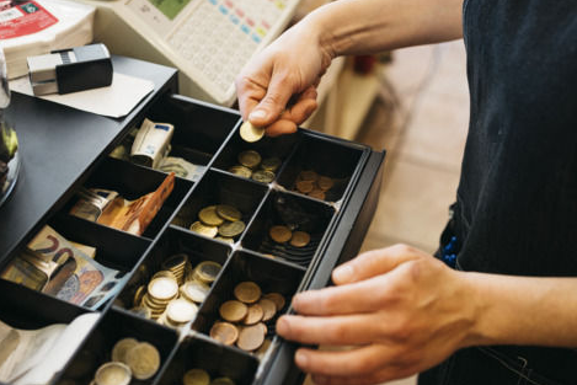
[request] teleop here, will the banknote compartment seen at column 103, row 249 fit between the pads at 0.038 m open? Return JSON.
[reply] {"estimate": false}
